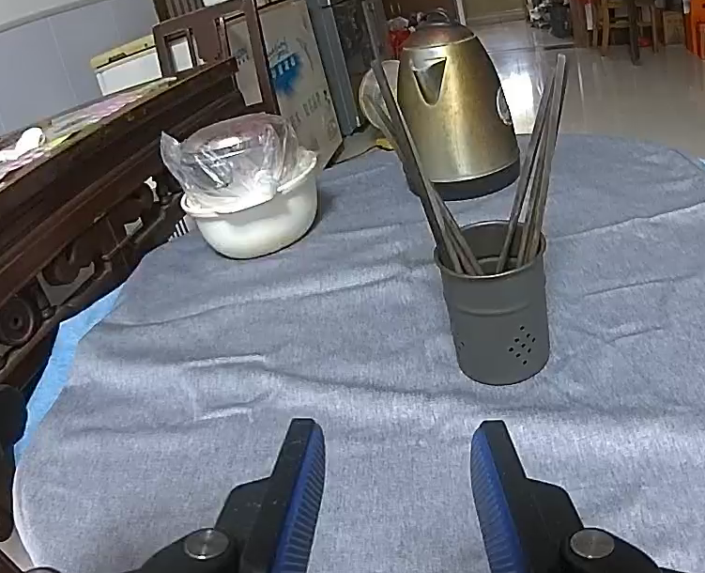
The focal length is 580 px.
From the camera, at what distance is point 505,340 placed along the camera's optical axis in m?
0.397

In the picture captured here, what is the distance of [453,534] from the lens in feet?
1.055

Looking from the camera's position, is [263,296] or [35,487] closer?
[35,487]

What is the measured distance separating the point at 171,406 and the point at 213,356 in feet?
0.236

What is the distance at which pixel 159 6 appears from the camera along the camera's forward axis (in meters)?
2.447

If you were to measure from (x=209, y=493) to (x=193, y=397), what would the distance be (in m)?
0.120

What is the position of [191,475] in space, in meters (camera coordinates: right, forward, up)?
(-0.125, 0.418, -0.145)

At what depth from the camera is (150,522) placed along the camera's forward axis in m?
0.384

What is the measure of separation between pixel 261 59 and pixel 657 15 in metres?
3.376

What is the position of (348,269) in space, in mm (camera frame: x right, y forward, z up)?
(-4, 622, 18)

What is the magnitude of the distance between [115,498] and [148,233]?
1.749 ft

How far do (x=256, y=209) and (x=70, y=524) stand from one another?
0.404 meters

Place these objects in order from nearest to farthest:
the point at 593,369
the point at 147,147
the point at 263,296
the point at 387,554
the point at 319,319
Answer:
1. the point at 387,554
2. the point at 593,369
3. the point at 319,319
4. the point at 263,296
5. the point at 147,147

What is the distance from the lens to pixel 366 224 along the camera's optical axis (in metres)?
0.718

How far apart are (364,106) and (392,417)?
8.168 feet

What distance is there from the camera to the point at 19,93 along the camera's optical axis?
1.677 m

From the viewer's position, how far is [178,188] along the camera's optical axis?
3.108 ft

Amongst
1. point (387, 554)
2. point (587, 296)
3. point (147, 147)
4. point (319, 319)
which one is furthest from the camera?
point (147, 147)

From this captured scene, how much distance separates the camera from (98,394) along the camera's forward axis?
0.539 metres

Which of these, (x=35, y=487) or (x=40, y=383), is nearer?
(x=35, y=487)

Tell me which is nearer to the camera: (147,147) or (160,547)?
(160,547)

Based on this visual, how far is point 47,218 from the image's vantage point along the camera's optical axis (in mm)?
660

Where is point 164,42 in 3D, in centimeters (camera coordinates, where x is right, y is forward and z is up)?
(-63.2, 172.8, 80.2)
